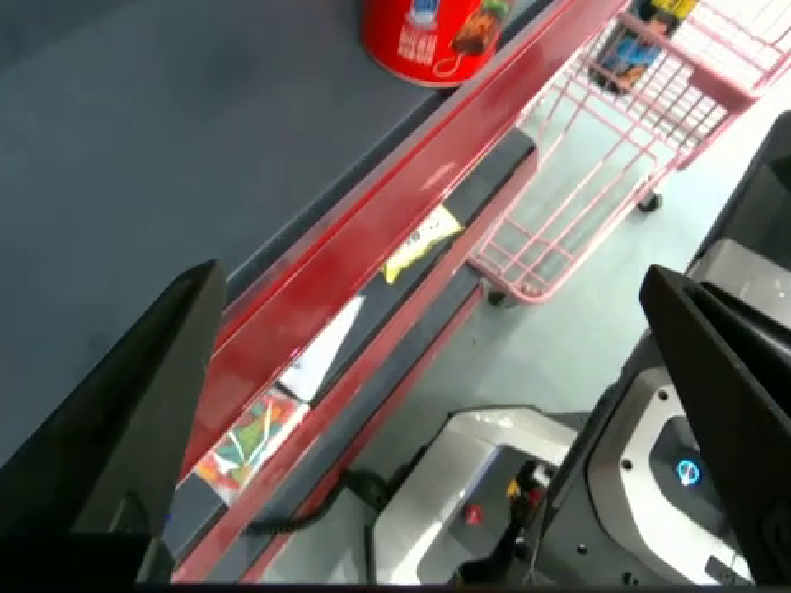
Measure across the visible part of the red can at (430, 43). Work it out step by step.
Real span ≈ 6.0 cm
Edges: (363, 43), (495, 43)
Span in the image = 495 − 363 = 132 px
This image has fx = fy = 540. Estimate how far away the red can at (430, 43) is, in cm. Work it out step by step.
Depth = focal length × real span / span in the image = 540 × 6.0 / 132 = 24.5 cm
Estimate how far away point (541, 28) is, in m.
0.28
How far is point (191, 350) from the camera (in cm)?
10.5
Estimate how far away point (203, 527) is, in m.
0.53
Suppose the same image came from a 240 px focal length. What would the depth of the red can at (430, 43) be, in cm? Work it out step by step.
Depth = focal length × real span / span in the image = 240 × 6.0 / 132 = 10.9 cm
